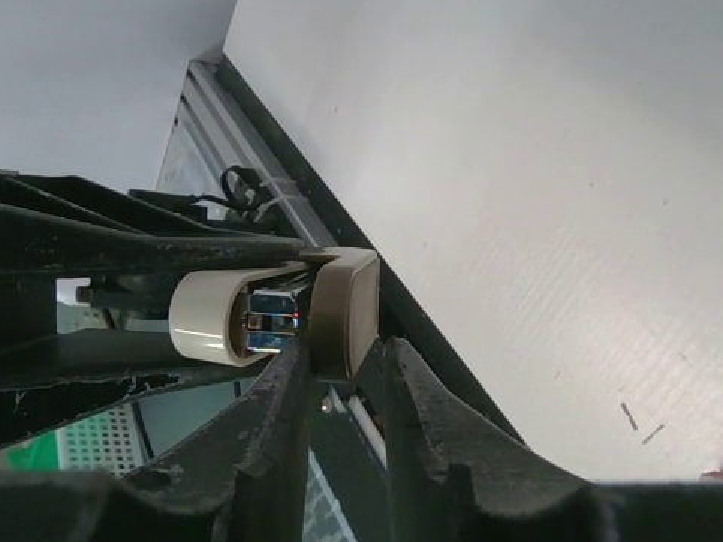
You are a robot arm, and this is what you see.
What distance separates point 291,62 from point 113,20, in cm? 23.9
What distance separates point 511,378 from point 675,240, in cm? 11.0
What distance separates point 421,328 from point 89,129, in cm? 50.0
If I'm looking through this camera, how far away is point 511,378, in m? 0.333
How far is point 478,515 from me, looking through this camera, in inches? 1.6
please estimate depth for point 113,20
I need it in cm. 64.7
